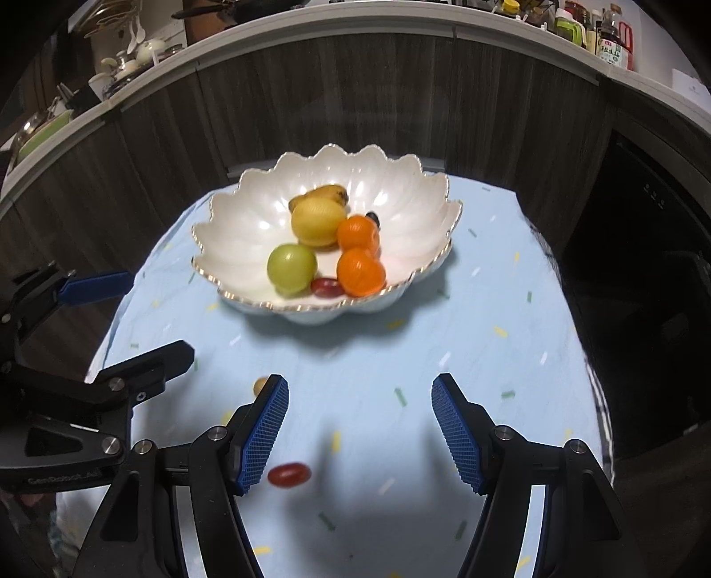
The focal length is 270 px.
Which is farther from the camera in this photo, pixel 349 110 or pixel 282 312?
pixel 349 110

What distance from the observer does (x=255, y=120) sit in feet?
1.686

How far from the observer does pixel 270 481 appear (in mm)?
159

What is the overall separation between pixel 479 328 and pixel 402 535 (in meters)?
0.184

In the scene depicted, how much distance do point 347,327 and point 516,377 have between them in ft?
0.511

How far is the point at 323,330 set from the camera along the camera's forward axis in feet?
0.801

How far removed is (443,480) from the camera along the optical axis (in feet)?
0.525

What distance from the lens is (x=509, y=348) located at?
8.50 inches

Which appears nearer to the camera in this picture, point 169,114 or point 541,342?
point 541,342

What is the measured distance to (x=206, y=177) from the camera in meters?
0.651

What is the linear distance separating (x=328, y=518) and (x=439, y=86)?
26.85 inches

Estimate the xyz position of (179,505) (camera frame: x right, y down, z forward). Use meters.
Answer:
(-0.148, 0.164, 0.143)

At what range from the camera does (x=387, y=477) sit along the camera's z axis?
0.166 m

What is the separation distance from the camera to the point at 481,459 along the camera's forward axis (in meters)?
0.066

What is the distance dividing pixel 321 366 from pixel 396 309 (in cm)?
8.6

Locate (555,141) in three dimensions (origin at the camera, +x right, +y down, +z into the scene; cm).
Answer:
(45.9, -38.7, 42.9)

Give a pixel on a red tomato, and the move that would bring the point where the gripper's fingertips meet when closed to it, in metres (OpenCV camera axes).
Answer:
(289, 475), offset (-0.050, 0.080, 0.029)

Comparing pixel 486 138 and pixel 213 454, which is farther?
pixel 486 138
